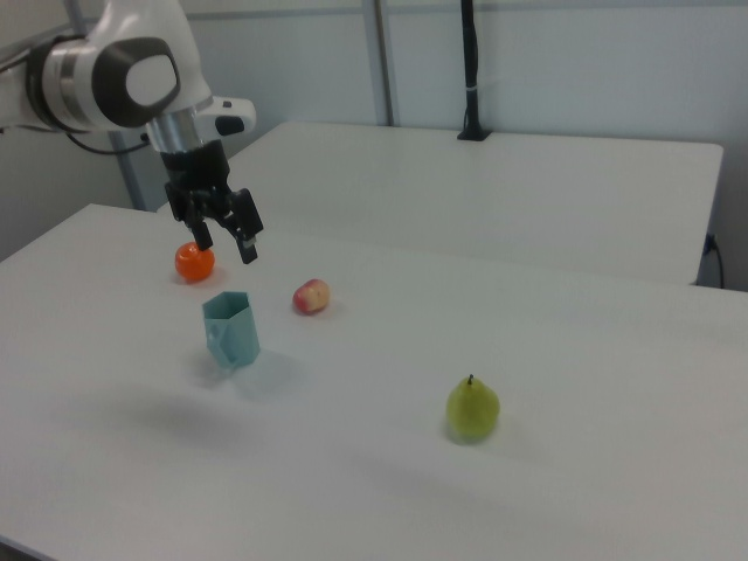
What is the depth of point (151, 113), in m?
0.758
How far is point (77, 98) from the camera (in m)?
0.723
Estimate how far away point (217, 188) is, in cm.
88.4
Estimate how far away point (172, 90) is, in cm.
77.0
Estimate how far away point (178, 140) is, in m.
0.833
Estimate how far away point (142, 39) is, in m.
0.748
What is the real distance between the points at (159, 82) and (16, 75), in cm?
14.8
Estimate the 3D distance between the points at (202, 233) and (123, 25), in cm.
31.4
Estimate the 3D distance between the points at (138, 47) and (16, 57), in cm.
14.0
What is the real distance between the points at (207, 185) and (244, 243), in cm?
8.9
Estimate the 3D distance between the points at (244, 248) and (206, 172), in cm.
11.1
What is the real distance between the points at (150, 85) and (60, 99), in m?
0.092
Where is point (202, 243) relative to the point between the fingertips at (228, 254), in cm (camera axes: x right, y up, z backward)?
-3.9, 1.5, -1.7
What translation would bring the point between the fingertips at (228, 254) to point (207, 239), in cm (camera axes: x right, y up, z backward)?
-3.4, 2.2, -2.1
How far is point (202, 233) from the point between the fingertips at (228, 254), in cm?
5.0
